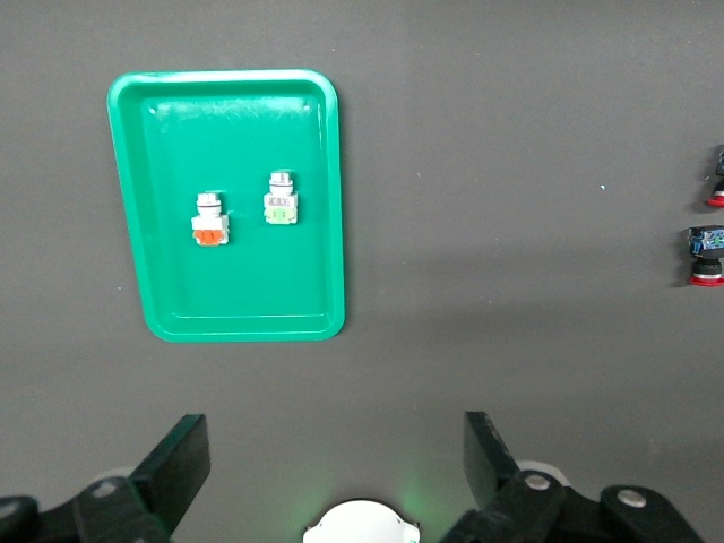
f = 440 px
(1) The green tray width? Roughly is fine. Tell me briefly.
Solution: 27 centimeters, roughly.
